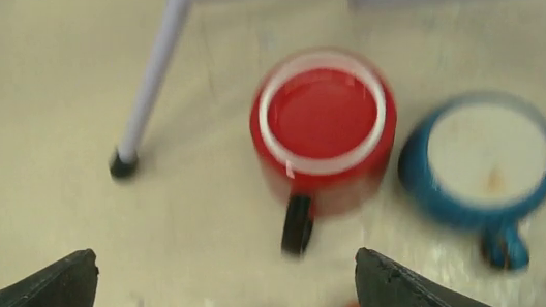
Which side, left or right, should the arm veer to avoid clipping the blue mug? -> left
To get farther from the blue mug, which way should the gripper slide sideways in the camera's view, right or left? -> left
